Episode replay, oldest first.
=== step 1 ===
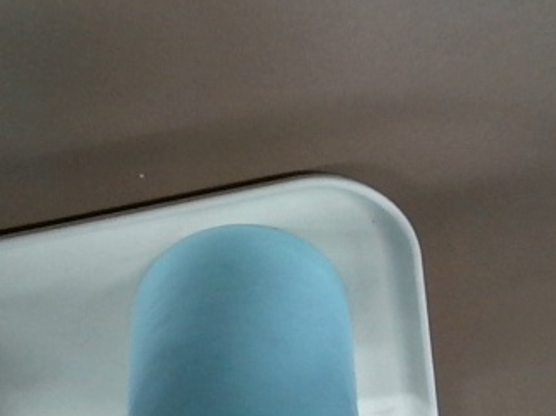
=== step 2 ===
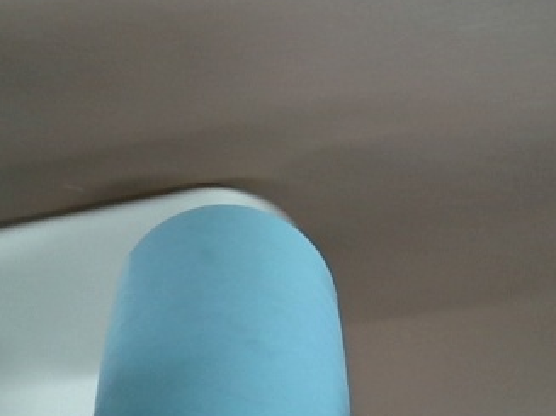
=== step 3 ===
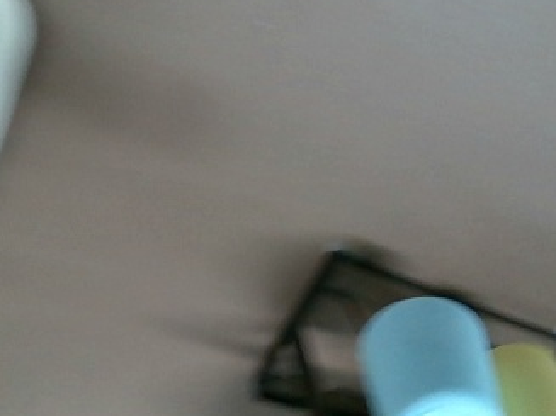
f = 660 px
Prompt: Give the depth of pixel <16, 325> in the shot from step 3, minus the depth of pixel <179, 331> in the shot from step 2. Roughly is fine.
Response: 0.30 metres

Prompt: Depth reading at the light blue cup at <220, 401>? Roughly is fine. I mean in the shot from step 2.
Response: 0.13 metres

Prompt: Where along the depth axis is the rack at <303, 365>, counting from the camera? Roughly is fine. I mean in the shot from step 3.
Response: 0.44 metres

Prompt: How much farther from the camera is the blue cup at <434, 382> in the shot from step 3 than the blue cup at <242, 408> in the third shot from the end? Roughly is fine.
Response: 0.19 metres

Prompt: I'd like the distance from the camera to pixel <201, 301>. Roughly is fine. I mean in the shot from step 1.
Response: 0.18 metres

